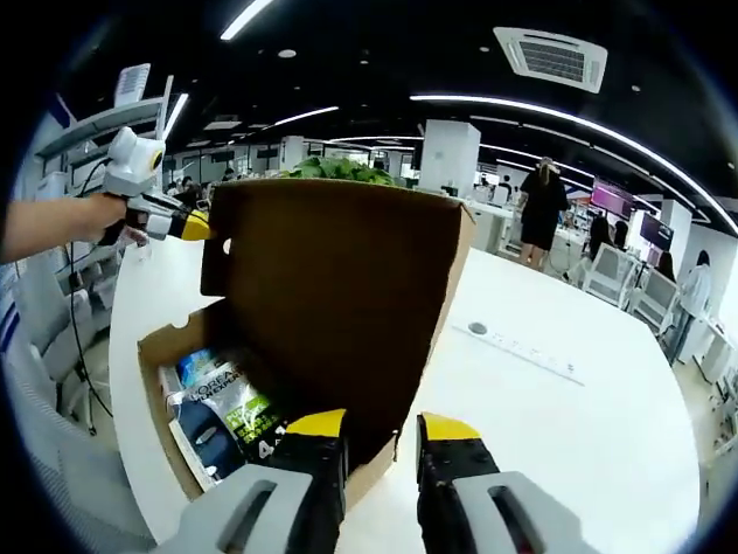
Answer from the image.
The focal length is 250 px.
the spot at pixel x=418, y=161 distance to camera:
543.3 cm.
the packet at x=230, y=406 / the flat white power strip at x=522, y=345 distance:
47.9 cm.
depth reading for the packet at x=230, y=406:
17.8 cm.
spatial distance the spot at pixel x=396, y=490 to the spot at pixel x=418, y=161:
616.5 cm.
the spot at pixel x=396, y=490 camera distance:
17.4 cm.
